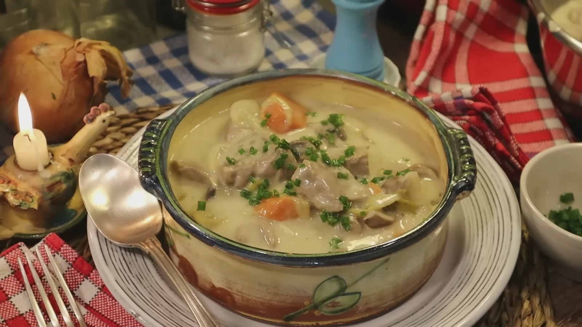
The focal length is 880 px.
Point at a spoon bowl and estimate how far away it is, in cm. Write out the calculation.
Pixel: (118, 201)
Edges: (88, 158), (146, 239)
Apparent size = √((146 - 88)² + (239 - 158)²) = 100 px
Actual size ≈ 6.5 cm
Distance = focal length · actual size / apparent size = 880 · 6.5 / 100 = 57.2 cm
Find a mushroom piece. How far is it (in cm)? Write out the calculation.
Pixel: (194, 175)
Edges: (172, 160), (215, 189)
Apparent size = √((215 - 172)² + (189 - 160)²) = 52 px
Actual size ≈ 3.4 cm
Distance = focal length · actual size / apparent size = 880 · 3.4 / 52 = 57.5 cm
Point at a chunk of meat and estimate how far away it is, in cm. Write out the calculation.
Pixel: (258, 168)
Edges: (222, 176), (294, 159)
Apparent size = √((294 - 222)² + (176 - 159)²) = 74 px
Actual size ≈ 4.9 cm
Distance = focal length · actual size / apparent size = 880 · 4.9 / 74 = 58.3 cm
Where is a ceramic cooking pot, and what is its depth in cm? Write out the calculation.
Pixel: (292, 271)
Edges: (164, 211), (448, 213)
Apparent size = √((448 - 164)² + (213 - 211)²) = 284 px
Actual size ≈ 16.6 cm
Distance = focal length · actual size / apparent size = 880 · 16.6 / 284 = 51.4 cm
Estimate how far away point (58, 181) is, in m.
0.573
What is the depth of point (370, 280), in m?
0.498
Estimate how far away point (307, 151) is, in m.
0.589
